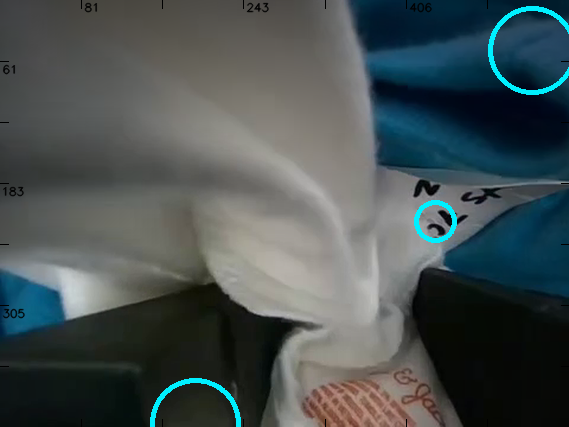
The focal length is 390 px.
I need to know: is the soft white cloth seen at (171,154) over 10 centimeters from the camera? Nope
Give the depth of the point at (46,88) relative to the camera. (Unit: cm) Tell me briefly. Roughly 6.4 centimeters.
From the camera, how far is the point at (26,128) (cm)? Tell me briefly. 6.5 centimeters, roughly.
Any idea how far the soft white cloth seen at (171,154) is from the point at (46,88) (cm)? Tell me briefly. approx 2.1 centimeters
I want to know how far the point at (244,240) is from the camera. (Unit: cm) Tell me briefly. 7.6 centimeters or so.
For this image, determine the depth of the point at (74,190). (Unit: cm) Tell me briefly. It's roughly 7.1 centimeters from the lens.
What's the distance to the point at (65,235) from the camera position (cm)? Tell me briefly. Depth: 7.5 centimeters.
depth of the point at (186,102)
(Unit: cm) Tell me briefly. Its depth is about 6.9 centimeters.
